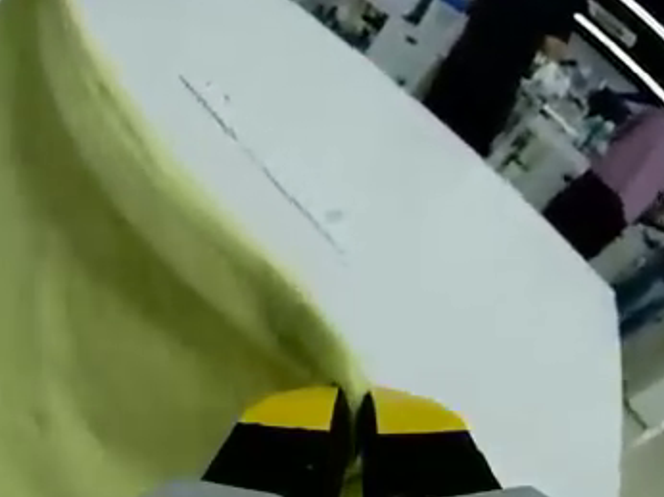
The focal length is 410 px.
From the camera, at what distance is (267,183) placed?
0.390m

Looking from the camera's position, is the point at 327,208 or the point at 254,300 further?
the point at 327,208

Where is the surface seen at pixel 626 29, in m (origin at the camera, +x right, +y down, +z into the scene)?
(3.762, -2.634, 3.578)

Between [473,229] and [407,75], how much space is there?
191.0 centimetres

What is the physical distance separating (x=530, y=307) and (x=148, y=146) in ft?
1.629

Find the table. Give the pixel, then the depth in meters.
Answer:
(474, 260), 0.497 meters

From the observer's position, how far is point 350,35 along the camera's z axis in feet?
8.171

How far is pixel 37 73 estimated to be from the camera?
146mm

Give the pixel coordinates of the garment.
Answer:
(54,260)

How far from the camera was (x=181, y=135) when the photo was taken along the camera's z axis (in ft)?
1.208

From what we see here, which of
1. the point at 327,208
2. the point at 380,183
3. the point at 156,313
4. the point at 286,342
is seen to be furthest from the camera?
the point at 380,183

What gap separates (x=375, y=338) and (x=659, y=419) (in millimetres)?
2989

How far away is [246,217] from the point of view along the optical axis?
0.343m

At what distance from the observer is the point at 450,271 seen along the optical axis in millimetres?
449

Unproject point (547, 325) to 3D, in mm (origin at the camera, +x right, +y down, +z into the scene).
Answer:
(285, 110, 483)

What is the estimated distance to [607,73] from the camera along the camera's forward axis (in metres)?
4.050

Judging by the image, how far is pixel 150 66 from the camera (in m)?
0.413

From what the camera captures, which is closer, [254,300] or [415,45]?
[254,300]

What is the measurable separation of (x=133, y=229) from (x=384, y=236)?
31.8cm
